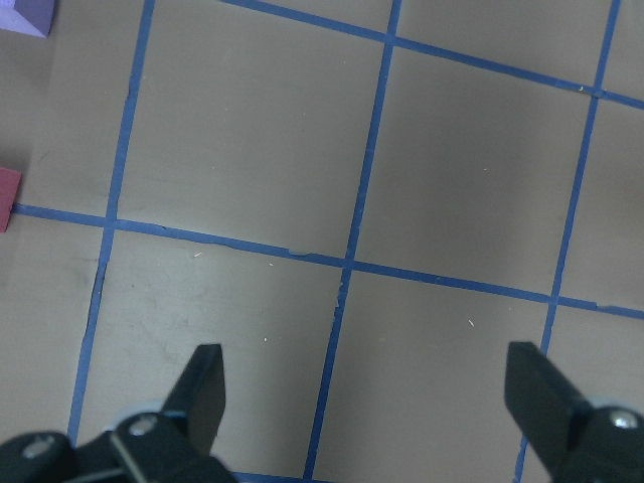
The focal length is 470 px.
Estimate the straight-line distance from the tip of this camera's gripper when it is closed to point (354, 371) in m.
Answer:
0.351

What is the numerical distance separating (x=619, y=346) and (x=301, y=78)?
1.528 feet

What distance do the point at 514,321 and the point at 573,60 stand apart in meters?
0.294

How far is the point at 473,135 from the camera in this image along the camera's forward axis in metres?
0.502

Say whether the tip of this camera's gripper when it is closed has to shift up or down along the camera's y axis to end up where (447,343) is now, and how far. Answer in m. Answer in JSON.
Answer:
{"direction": "down", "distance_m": 0.073}

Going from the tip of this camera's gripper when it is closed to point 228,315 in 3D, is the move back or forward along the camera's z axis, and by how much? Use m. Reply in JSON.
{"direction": "forward", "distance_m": 0.314}

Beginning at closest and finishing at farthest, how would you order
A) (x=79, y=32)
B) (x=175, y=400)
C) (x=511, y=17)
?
(x=175, y=400) → (x=79, y=32) → (x=511, y=17)

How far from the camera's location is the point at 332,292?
48.8 centimetres

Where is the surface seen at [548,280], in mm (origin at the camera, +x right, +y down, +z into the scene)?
(243, 45, 523)

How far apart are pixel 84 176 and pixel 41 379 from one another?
0.199 m

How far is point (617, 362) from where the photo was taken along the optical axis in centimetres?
54.1

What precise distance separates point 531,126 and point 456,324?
0.757 feet

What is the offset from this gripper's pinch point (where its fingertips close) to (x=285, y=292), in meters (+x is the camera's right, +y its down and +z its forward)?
(-0.057, 0.015, 0.322)

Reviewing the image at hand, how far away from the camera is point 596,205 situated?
0.528m

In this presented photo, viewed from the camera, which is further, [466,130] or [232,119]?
[466,130]

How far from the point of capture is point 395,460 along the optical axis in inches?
19.96

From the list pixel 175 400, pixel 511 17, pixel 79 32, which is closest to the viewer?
pixel 175 400

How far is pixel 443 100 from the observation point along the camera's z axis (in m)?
0.496

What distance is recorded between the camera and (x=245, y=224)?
1.548ft

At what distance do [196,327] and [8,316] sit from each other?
0.570 feet

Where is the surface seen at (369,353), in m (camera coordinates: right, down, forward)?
(0.042, 0.120, 0.497)

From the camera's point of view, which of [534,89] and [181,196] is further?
[534,89]

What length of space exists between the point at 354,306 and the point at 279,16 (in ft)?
0.992

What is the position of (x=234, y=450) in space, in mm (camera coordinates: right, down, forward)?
(-97, 215, 481)

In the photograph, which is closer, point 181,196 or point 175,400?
point 175,400

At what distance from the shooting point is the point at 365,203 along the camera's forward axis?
1.604ft

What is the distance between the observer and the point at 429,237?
50.0cm
